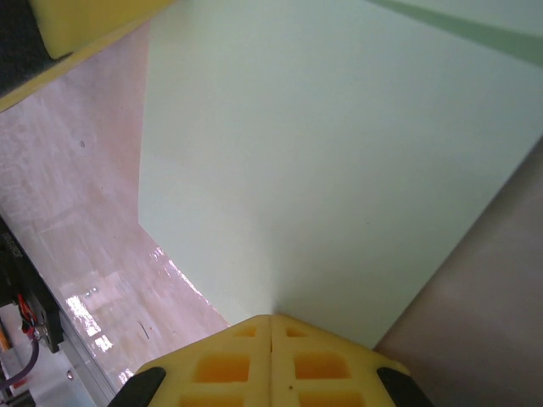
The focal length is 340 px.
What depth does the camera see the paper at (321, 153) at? 6.8 cm
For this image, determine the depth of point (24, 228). 28.5 cm
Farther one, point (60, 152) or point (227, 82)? point (60, 152)
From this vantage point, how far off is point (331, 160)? 6.7 cm
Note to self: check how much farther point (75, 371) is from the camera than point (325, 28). 23.0 cm
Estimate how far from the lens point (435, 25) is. 4.9 cm
